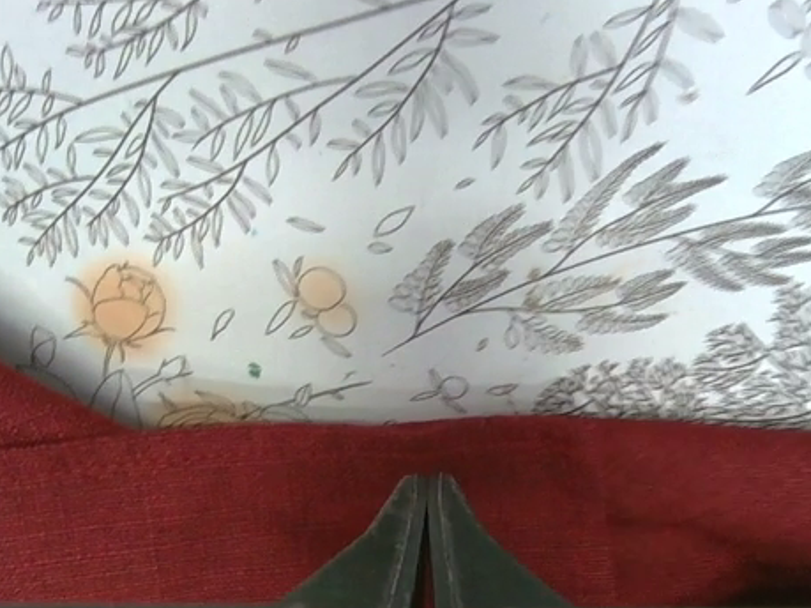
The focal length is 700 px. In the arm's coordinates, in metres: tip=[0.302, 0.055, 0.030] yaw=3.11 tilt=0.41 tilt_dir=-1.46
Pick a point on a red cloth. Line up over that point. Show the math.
Red cloth: at (6, 495)
Spot straight below the gripper: (430, 464)
Gap right in the picture ≈ -0.092 m
Gap up in the picture ≈ -0.001 m
Picture right, in the arm's axes = (cos(yaw), sin(yaw)) = (cos(3.11), sin(3.11)) = (-1.000, 0.032)
Picture up, in the arm's axes = (-sin(yaw), cos(yaw)) = (-0.032, -1.000)
Move = gap right × picture right + gap up × picture up = -0.092 × (-1.000, 0.032) + (-0.001) × (-0.032, -1.000) = (0.092, -0.002) m
Goal = tip + move = (0.302, 0.055) + (0.092, -0.002) = (0.394, 0.053) m
Distance to move = √(0.092² + (-0.002)²) = 0.092 m
Lined up before the move (within 0.02 m)? 0.092 ≥ 0.02, so no
